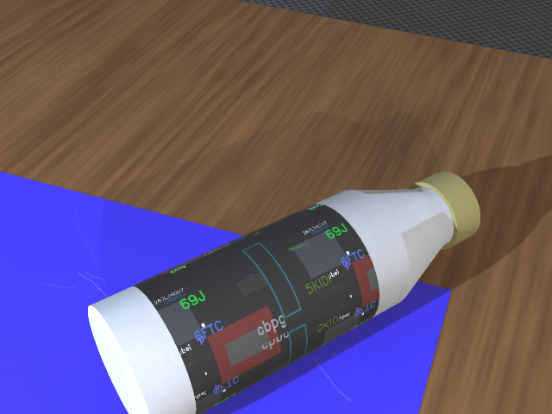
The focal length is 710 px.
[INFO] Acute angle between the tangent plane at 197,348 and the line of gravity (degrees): 45 degrees
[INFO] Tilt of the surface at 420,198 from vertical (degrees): 68 degrees
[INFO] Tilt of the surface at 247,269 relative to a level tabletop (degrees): 9 degrees
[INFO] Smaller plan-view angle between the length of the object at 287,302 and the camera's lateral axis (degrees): 34 degrees
